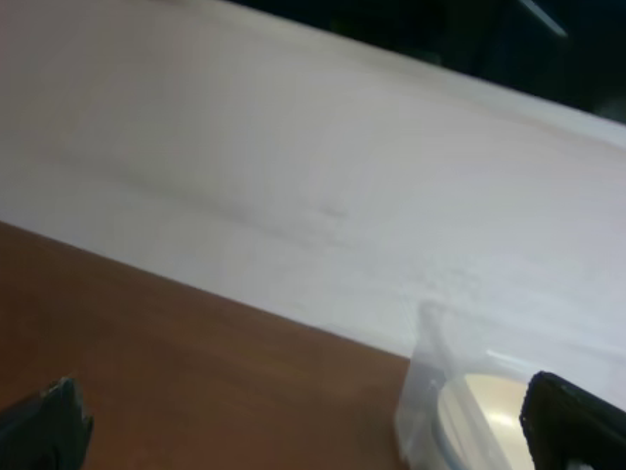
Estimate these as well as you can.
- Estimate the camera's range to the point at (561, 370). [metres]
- 0.510 metres
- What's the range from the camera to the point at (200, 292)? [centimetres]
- 65.4 centimetres
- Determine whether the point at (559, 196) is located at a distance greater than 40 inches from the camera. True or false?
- false
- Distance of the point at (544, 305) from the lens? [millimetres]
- 619 millimetres
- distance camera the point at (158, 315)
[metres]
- 0.564 metres
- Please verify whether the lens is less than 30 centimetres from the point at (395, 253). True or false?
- false
